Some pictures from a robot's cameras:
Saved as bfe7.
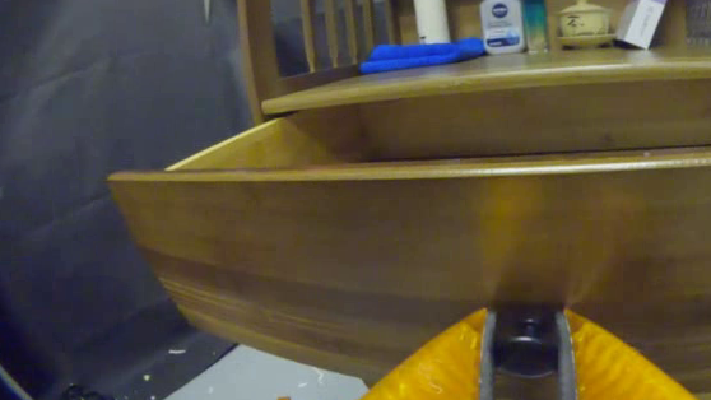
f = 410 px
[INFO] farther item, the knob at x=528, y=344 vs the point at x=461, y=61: the point at x=461, y=61
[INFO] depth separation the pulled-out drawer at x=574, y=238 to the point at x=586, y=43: 31 cm
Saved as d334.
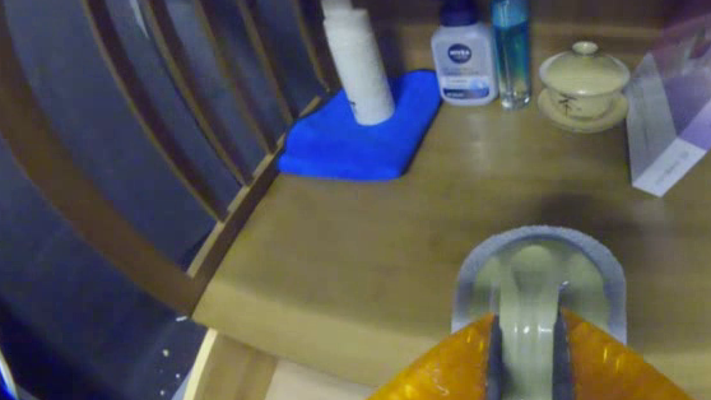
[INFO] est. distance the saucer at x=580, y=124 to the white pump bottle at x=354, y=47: 23 cm
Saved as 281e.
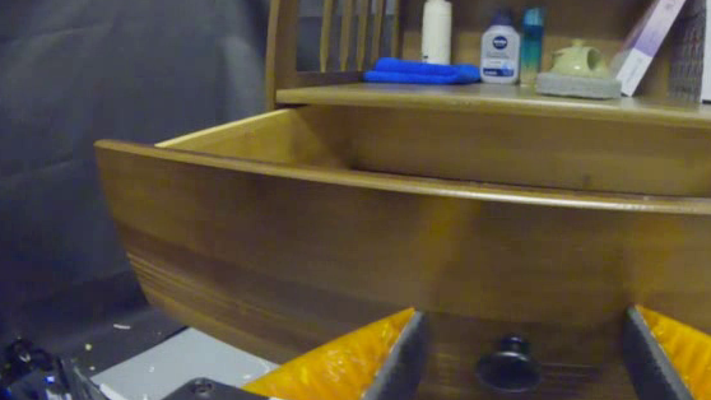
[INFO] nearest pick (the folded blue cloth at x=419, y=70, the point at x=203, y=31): the folded blue cloth at x=419, y=70
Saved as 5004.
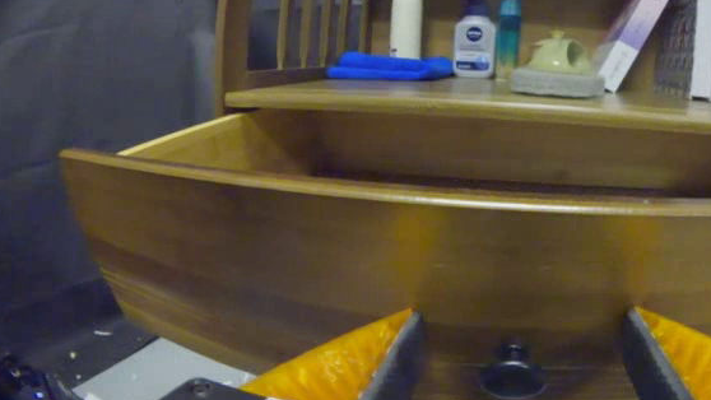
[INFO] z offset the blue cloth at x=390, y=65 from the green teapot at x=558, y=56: 18 cm
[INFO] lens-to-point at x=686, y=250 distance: 11 cm
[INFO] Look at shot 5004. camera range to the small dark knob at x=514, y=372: 14 cm
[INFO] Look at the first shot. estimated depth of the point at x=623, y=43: 37 cm
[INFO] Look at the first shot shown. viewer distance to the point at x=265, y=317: 23 cm
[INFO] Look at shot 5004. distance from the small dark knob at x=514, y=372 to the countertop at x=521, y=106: 21 cm
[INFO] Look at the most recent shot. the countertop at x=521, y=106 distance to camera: 27 cm
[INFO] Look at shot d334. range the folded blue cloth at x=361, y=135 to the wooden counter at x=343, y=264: 15 cm
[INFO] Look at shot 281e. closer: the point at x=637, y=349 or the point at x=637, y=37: the point at x=637, y=349
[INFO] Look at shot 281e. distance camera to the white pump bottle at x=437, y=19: 56 cm
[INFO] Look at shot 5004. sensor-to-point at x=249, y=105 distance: 36 cm
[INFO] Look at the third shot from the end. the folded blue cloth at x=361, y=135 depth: 39 cm
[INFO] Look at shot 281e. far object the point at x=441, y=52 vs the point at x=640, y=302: the point at x=441, y=52
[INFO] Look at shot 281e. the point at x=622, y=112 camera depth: 26 cm
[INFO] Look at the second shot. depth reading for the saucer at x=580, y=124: 31 cm
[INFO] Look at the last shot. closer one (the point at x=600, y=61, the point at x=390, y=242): the point at x=390, y=242
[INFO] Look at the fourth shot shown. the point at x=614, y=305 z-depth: 13 cm
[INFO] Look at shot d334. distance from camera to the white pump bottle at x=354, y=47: 37 cm
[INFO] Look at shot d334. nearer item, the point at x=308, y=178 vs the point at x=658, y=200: the point at x=658, y=200
